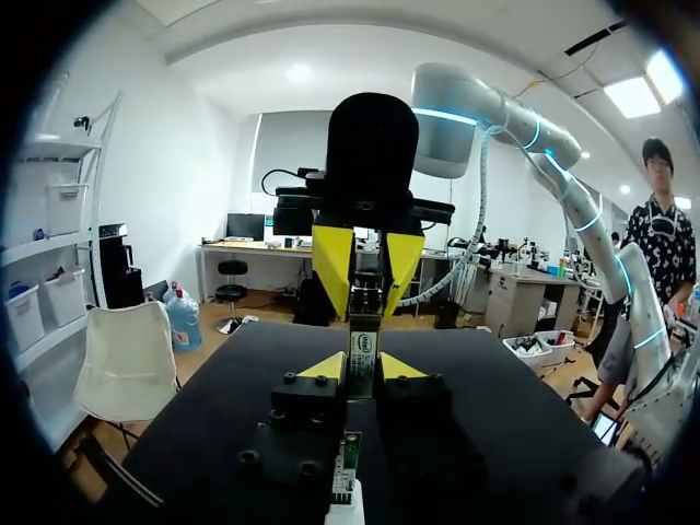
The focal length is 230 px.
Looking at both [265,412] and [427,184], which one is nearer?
[265,412]

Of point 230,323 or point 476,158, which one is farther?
point 476,158

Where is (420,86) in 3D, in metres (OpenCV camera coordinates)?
(0.081, -0.245, 0.233)

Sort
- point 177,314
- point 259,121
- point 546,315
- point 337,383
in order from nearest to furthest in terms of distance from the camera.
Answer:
point 337,383 → point 177,314 → point 546,315 → point 259,121

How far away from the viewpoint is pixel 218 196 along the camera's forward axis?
97.88 inches

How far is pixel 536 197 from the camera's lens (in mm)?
2545

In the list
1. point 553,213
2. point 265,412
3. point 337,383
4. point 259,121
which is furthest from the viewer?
point 259,121

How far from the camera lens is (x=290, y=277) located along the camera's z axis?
114.45 inches

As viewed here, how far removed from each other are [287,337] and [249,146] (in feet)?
10.553

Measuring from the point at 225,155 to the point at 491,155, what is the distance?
3.689 meters

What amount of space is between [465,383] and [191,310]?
1855 mm

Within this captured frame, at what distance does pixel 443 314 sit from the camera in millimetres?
2231

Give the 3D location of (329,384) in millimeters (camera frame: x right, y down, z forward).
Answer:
(-11, 43, 77)

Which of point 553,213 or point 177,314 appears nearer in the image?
point 177,314

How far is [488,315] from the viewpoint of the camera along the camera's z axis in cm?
185.3

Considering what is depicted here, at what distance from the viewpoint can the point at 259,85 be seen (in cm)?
178.4

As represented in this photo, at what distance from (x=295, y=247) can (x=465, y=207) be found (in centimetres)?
223.2

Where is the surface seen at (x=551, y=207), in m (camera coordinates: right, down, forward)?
(2.616, -0.827, 2.262)

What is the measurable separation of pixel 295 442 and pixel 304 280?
7.703 feet

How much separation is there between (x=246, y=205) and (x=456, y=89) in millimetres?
3207

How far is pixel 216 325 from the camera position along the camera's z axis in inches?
75.12

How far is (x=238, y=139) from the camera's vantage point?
2.647 meters

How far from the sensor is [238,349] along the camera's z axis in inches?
16.39
